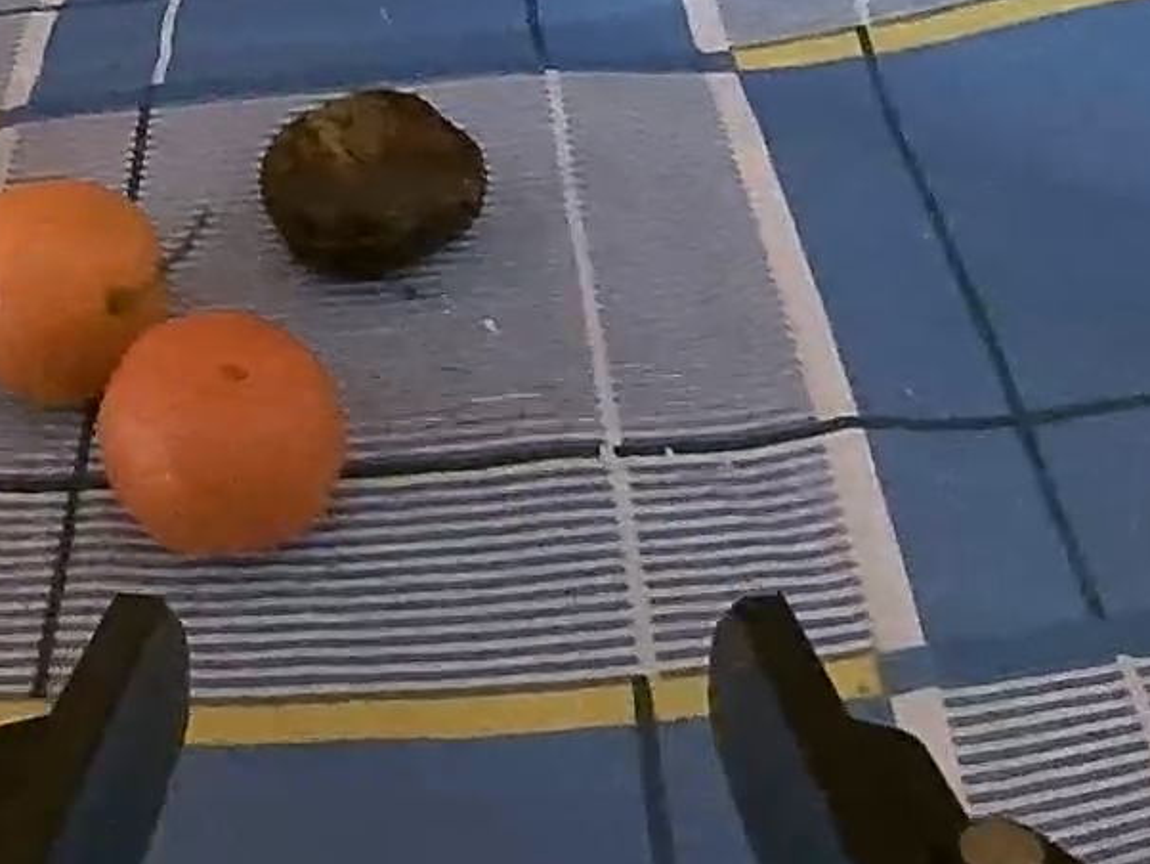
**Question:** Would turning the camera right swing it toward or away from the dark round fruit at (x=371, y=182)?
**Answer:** away from

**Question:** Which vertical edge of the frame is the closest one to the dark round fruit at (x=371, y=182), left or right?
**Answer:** left

